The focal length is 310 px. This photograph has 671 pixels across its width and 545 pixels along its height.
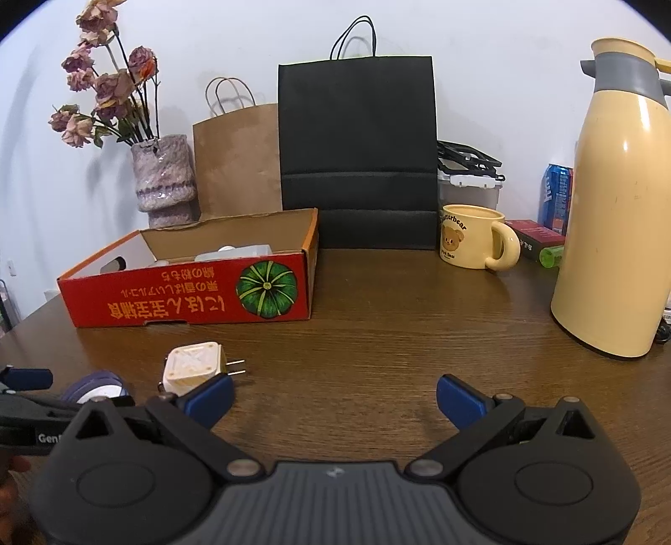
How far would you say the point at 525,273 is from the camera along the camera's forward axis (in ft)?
1.291

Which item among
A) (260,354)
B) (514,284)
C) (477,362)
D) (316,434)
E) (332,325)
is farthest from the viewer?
(514,284)

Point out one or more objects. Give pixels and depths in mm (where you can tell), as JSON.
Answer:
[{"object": "adapter", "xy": [193, 367], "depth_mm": 192}, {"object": "tall cream thermos", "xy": [620, 201]}, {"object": "brown paper bag", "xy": [239, 164], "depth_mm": 523}, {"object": "yellow bear mug", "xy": [474, 237], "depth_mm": 390}, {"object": "black paper bag", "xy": [356, 155], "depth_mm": 448}]

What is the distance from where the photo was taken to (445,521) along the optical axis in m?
0.040

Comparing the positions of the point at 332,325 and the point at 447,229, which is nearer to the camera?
the point at 332,325

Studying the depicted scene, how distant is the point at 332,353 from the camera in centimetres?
25.8

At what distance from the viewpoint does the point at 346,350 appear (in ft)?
0.855

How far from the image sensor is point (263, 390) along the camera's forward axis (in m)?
0.221

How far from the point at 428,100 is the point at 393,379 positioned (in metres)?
0.410

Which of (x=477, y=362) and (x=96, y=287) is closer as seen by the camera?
(x=477, y=362)

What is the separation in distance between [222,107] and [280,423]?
0.623 metres

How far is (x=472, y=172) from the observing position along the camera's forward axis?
430mm

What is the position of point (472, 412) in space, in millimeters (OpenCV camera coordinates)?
(47, 38, 97)

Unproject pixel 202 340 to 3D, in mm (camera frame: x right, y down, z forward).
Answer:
(-129, 36, 281)

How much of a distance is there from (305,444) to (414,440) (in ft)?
0.218

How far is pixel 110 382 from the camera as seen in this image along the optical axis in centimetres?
21.0

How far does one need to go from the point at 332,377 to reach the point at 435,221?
13.48 inches

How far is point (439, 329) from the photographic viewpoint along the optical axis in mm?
281
